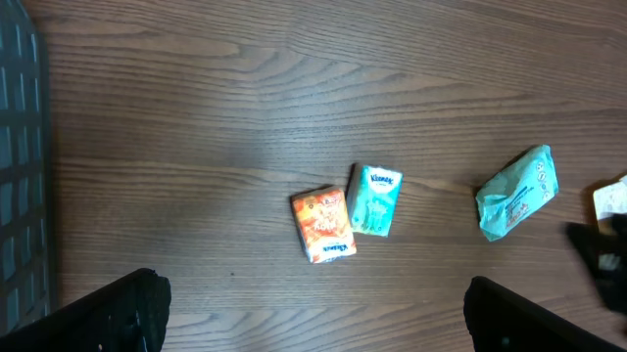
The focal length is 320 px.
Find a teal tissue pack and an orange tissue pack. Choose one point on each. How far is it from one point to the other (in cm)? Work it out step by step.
Teal tissue pack: pixel (375, 181), depth: about 33.8 cm
Orange tissue pack: pixel (320, 214), depth: about 32.7 cm
Offset across the image: about 6.7 cm
Depth offset = 33.8 - 32.7 = 1.1 cm
Distance = sqrt(offset across the image^2 + depth offset^2) = sqrt(6.7^2 + 1.1^2) = 6.8 cm
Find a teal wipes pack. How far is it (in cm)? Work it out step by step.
Pixel: (521, 189)
Opposite edges: (480, 221), (553, 164)
Span in the image = sqrt((553 - 480)^2 + (221 - 164)^2) = 93 px
True span: about 11.5 cm
Distance from the camera = focal length * true span / span in the image = 320 * 11.5 / 93 = 39.6 cm
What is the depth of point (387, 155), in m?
0.37
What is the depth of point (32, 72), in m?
0.24
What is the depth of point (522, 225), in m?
0.44
